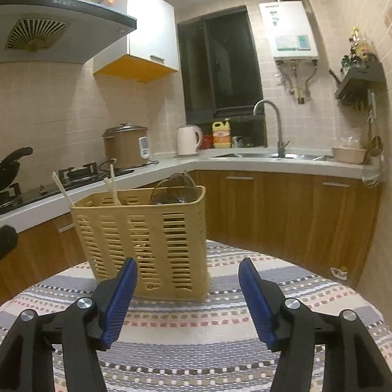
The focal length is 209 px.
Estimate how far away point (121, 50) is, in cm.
90.1
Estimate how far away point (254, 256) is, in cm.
35.7
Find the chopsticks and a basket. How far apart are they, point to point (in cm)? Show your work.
Chopsticks: pixel (112, 186), depth: about 30.7 cm
Basket: pixel (143, 243), depth: about 25.2 cm
Gap in the image plane: about 10.1 cm
Depth gap = 30.7 - 25.2 = 5.5 cm
Total distance = sqrt(gap in the image plane^2 + depth gap^2) = sqrt(10.1^2 + 5.5^2) = 11.5 cm
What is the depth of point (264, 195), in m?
1.012
